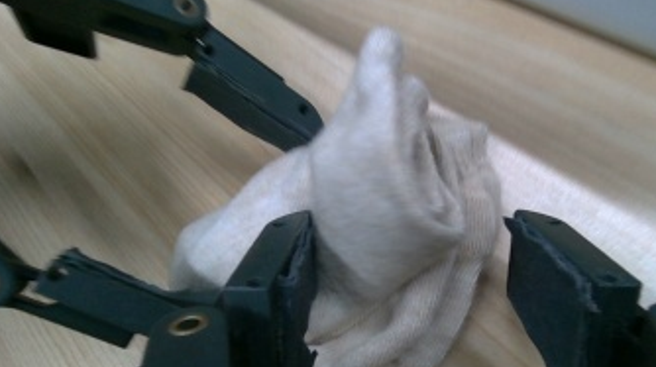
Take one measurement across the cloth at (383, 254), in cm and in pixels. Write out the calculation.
Physical size: about 5.9 cm
Edge pixels: (280, 157), (460, 327)
Apparent size = sqrt((460 - 280)^2 + (327 - 157)^2) = 248 px
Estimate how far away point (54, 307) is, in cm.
9.0
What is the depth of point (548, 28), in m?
0.139
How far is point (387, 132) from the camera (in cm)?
8.0
